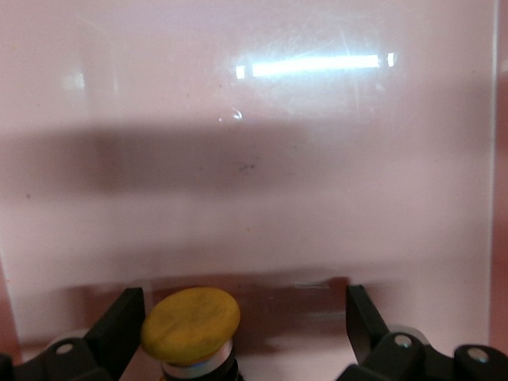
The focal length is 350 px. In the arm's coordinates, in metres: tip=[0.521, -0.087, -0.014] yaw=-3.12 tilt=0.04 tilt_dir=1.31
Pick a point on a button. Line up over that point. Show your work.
Button: pixel (191, 321)
Going straight down, the gripper lands at: (245, 294)
Offset right in the image ≈ -0.019 m
Offset up in the image ≈ 0.005 m, after correcting for the viewing angle (in raw pixels, the point is below the landing spot)
Image right, in the arm's axes = (cos(yaw), sin(yaw)) = (cos(-3.12), sin(-3.12)) = (-1.000, -0.022)
Image up, in the arm's axes = (-sin(yaw), cos(yaw)) = (0.022, -1.000)
Move = offset right * image right + offset up * image up = -0.019 * (-1.000, -0.022) + 0.005 * (0.022, -1.000) = (0.019, -0.005) m
Goal = tip + move = (0.521, -0.087) + (0.019, -0.005) = (0.540, -0.092) m
Length of the move = sqrt(0.019^2 + (-0.005)^2) = 0.01965 m
Lined up already (within 0.02 m)? 0.01965 < 0.02, so yes
